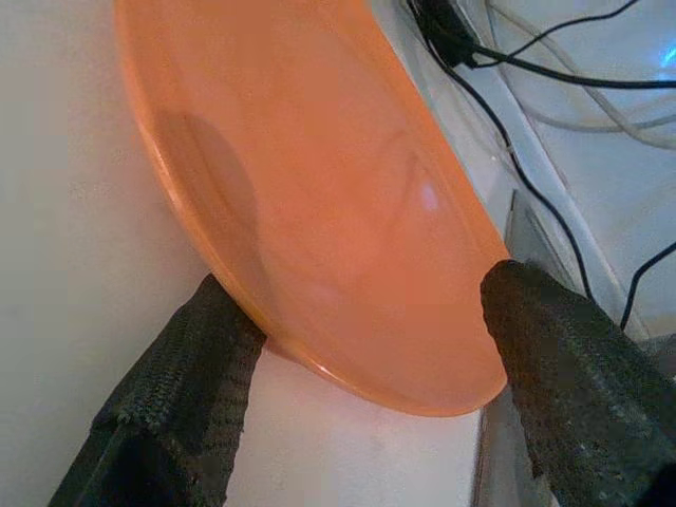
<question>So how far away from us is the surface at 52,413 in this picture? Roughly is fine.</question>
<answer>Depth: 3 inches.</answer>
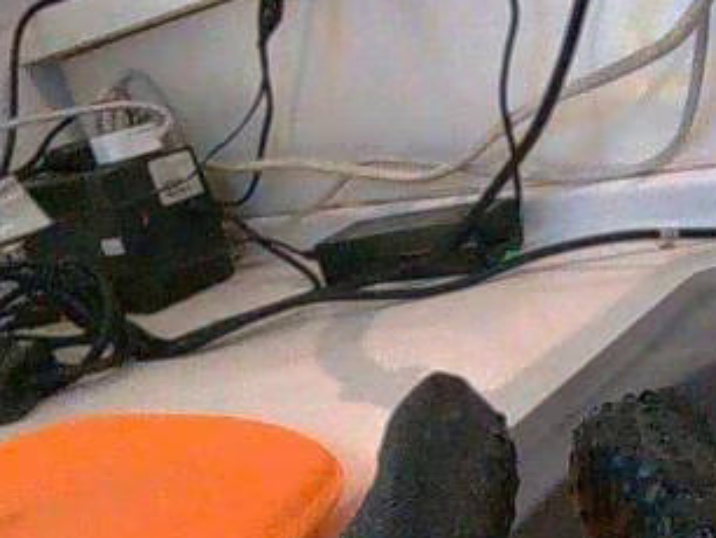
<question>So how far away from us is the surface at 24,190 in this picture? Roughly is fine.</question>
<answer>Depth: 29 inches.</answer>
